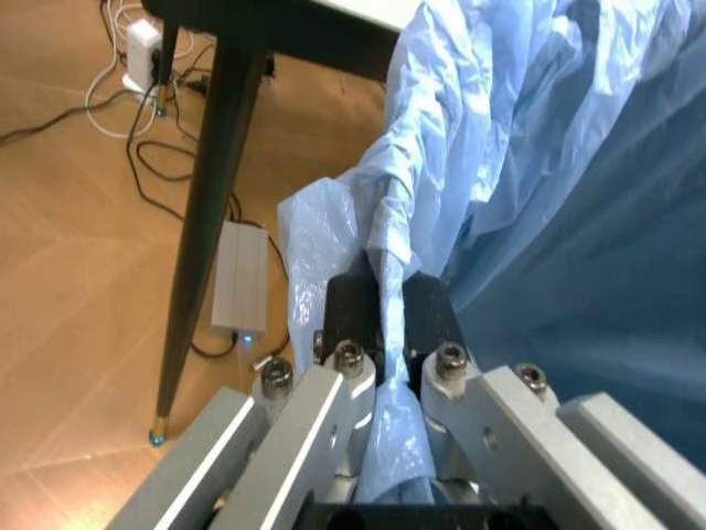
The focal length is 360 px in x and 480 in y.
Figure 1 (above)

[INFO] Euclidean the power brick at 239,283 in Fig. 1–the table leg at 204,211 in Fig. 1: 0.53m
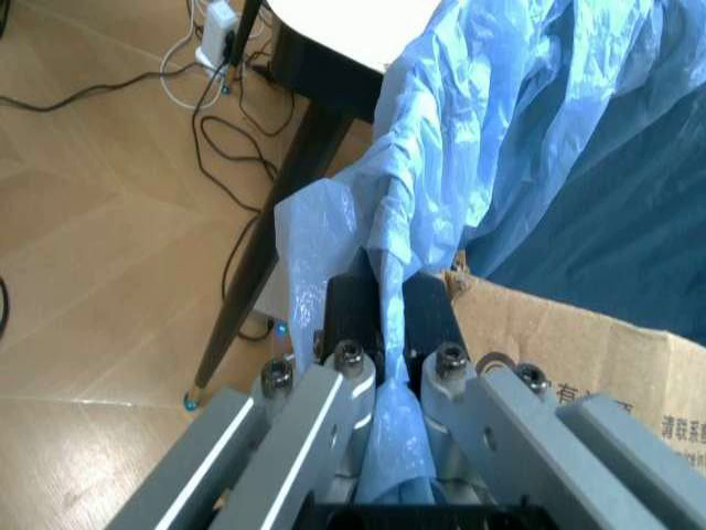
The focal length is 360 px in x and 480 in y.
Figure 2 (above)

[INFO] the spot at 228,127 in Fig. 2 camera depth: 1.12m
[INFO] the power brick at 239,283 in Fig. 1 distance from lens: 0.93m
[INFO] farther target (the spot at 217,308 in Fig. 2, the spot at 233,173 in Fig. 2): the spot at 233,173 in Fig. 2
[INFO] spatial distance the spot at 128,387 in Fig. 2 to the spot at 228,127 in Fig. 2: 0.64m
